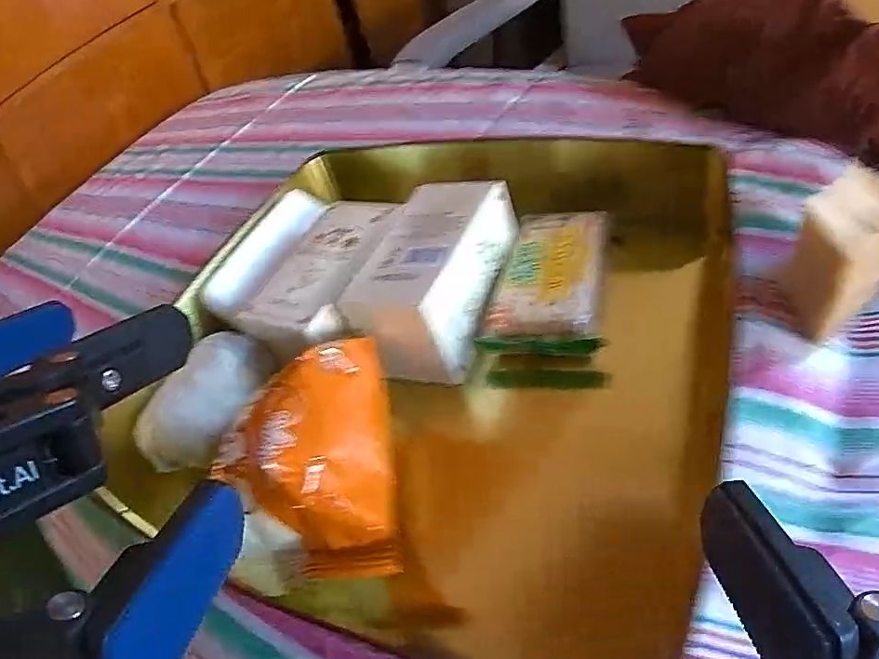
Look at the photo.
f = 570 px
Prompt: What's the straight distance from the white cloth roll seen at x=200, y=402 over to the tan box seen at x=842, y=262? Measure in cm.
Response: Approximately 29.7 cm.

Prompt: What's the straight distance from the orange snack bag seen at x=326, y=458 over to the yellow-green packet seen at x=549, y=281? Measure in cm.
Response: Approximately 13.7 cm.

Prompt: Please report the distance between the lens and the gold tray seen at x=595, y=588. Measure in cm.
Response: Approximately 19.2 cm.

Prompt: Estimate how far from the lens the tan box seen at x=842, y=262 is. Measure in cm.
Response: Approximately 21.1 cm.

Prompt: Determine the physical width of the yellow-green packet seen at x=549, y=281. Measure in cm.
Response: Approximately 5.1 cm.

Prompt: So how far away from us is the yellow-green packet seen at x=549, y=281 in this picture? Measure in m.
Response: Approximately 0.272 m.

